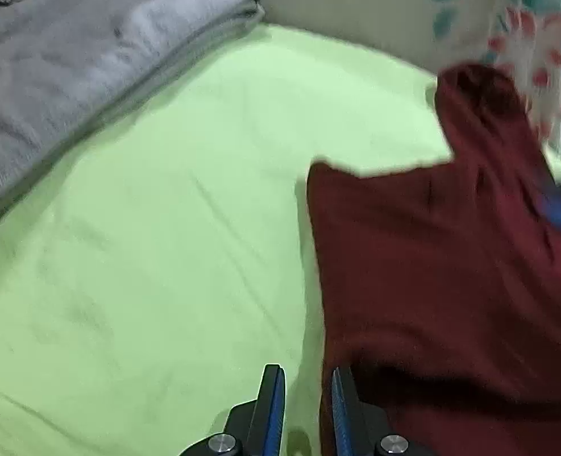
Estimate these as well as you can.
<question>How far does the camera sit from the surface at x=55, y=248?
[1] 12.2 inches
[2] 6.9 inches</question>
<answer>2</answer>
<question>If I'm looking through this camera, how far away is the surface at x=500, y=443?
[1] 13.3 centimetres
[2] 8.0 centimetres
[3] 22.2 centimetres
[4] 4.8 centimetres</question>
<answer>1</answer>
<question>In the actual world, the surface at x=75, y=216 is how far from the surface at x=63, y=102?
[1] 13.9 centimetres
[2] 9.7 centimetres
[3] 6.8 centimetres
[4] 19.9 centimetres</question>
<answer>2</answer>
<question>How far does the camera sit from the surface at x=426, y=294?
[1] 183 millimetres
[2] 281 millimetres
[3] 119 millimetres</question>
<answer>1</answer>
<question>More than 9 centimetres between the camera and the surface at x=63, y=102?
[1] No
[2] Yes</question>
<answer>2</answer>
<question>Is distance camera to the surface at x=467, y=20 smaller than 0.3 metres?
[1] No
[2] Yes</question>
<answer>1</answer>
